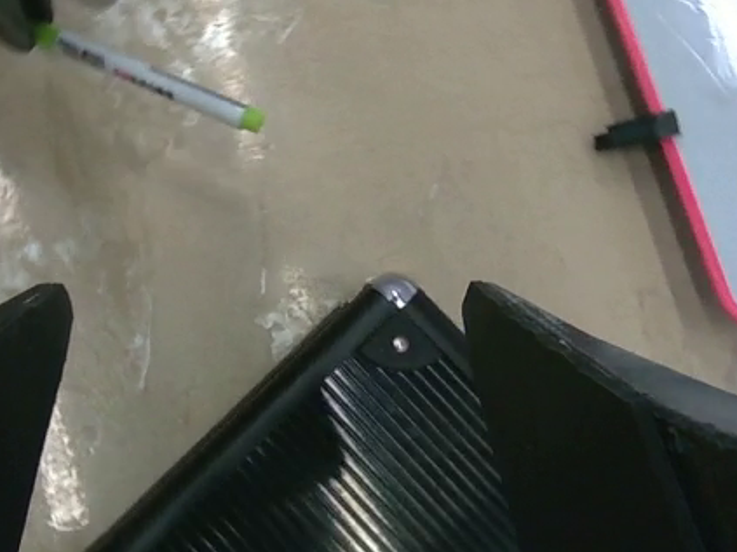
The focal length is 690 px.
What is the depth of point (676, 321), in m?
0.34
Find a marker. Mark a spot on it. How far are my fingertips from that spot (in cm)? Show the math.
Where the fingertips would meet: at (265, 298), depth ≈ 14.9 cm
Marker: at (54, 39), depth ≈ 30.1 cm
Forward = object depth - fingertip depth = 30.1 - 14.9 = 15.2 cm
Right of the fingertips ≈ -9.4 cm
Down from the fingertips ≈ -9.6 cm
Straight-line distance = √(forward² + right² + down²) = √(15.2² + (-9.4)² + (-9.6)²) = 20.3 cm
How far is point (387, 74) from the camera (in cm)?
36.3
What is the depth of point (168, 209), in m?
0.34
